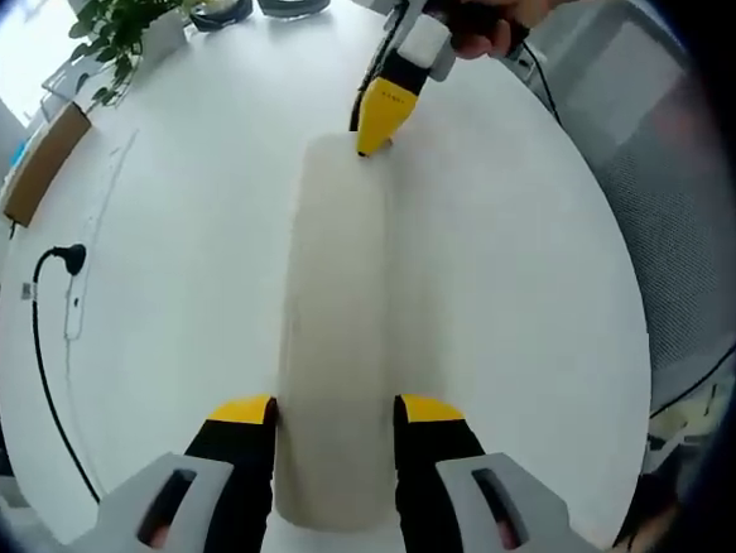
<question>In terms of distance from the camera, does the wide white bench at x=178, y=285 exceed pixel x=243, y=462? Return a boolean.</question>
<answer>true</answer>
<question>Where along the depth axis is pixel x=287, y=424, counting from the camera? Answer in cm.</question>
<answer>About 10 cm from the camera.</answer>
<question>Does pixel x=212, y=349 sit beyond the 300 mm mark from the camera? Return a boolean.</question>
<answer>false</answer>
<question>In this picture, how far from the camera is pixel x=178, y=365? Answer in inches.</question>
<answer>6 in.</answer>
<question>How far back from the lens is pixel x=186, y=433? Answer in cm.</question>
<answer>13 cm.</answer>
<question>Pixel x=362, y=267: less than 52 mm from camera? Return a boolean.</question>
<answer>false</answer>
